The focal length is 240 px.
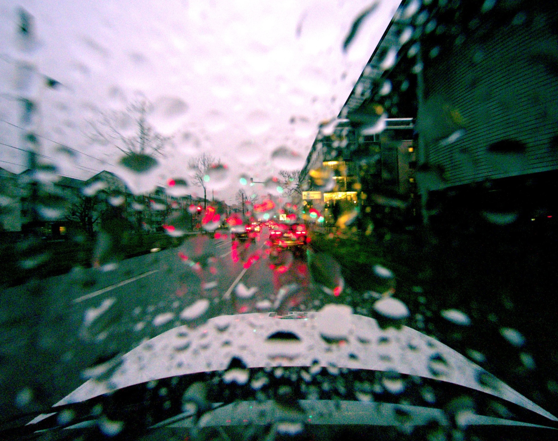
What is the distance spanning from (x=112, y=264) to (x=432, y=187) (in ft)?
79.4

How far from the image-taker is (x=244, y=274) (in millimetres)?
7053

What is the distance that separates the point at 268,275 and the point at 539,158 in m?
16.8

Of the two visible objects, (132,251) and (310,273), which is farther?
(132,251)

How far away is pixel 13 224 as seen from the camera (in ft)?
122

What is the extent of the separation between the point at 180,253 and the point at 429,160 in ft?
64.2

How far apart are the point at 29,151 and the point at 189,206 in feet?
165

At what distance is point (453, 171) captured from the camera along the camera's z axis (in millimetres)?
18465

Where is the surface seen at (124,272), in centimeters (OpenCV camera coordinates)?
(-490, 164, 768)

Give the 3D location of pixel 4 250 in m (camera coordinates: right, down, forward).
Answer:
(-18.04, 1.98, 16.18)

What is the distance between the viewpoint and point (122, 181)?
223 feet

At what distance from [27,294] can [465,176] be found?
23.5 metres

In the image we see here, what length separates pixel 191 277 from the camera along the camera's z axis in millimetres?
6819

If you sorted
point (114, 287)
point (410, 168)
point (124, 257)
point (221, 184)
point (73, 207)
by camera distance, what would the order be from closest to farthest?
point (114, 287) < point (124, 257) < point (221, 184) < point (410, 168) < point (73, 207)

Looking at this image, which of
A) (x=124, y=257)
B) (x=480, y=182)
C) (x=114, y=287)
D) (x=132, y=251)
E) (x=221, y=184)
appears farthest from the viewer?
(x=221, y=184)

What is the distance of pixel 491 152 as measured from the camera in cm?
1562

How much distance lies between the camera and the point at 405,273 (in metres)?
5.36

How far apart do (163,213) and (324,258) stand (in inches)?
2567

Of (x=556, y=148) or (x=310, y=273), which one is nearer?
(x=310, y=273)

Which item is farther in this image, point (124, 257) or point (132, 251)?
point (132, 251)

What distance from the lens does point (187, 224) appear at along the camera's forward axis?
2217 inches

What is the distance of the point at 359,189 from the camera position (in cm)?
3509

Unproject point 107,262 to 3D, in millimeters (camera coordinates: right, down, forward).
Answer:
(-6914, 1676, 9811)
